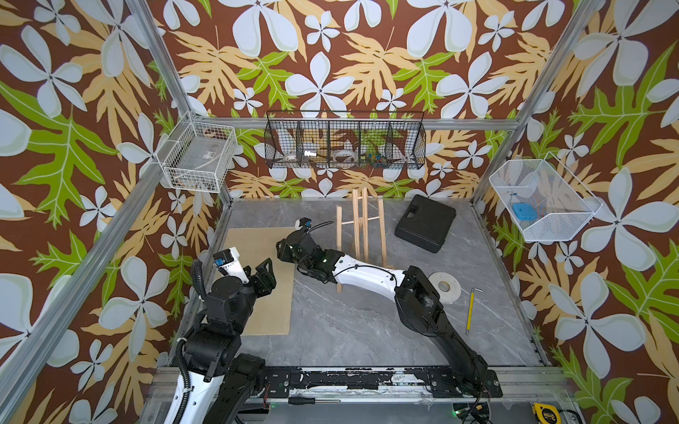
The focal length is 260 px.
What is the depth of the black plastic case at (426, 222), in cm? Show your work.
Real size ~ 20.0 cm
Opposite edges: (404, 212), (447, 233)
Size in the image = sqrt((447 - 404)**2 + (233 - 212)**2) = 48 px
Distance = focal length * real size / size in the image = 260 * 20.0 / 48 = 108.3 cm
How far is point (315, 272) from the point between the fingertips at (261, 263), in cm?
15.4
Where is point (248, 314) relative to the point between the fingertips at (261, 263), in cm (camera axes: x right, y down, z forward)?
1.5, 9.0, -14.6
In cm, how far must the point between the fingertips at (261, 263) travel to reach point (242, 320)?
19.4
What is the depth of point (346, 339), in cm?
84.2
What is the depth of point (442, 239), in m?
1.043
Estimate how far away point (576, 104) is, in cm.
73.2
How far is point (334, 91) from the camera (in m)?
0.877
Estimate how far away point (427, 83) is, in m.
0.856
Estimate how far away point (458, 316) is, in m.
0.889
